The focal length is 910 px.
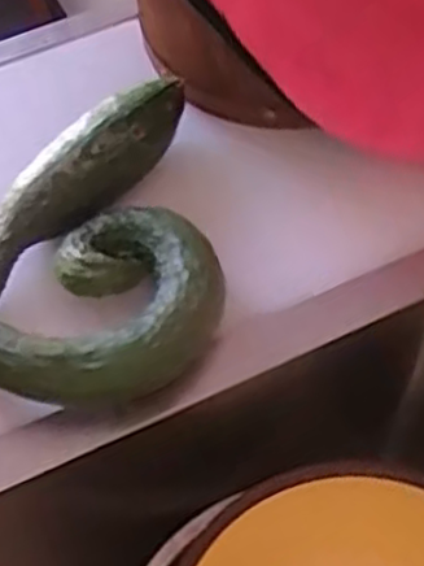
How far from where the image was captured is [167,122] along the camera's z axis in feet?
1.394

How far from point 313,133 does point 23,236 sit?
156mm

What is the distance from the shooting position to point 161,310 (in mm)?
366

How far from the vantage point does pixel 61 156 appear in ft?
1.327

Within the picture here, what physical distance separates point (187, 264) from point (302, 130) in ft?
0.386

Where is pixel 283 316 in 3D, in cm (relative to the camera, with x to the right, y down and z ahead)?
(3.1, 1.4, 39.9)

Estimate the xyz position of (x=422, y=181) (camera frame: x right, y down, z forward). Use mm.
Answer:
(100, -49, 445)

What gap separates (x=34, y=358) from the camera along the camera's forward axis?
350 millimetres

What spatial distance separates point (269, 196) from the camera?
0.447 m

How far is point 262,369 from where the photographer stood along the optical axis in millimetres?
383

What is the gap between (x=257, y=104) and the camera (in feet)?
1.454

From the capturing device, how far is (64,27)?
1.672 ft

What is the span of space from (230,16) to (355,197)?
0.372ft

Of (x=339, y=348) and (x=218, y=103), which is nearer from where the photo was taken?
(x=339, y=348)

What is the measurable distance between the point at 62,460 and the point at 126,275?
0.261ft

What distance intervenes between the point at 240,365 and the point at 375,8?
0.154 meters

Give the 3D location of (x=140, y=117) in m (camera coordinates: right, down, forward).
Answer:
(-0.033, -0.077, 0.417)

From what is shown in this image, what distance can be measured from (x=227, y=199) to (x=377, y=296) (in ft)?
0.299

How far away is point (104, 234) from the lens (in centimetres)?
39.6

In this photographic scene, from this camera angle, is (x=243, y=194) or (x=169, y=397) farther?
(x=243, y=194)

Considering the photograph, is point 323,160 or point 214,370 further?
point 323,160
